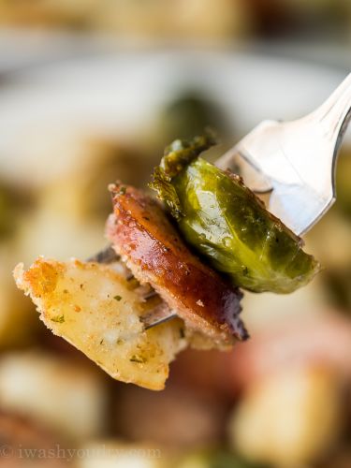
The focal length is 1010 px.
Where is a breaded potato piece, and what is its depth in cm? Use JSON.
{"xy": [102, 318], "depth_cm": 17.7}
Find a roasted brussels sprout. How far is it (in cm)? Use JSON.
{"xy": [230, 222], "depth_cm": 17.3}
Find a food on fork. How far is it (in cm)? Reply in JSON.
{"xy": [168, 270], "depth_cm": 17.2}
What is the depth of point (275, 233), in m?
0.17
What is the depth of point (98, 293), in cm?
18.0
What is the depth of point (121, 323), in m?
0.18
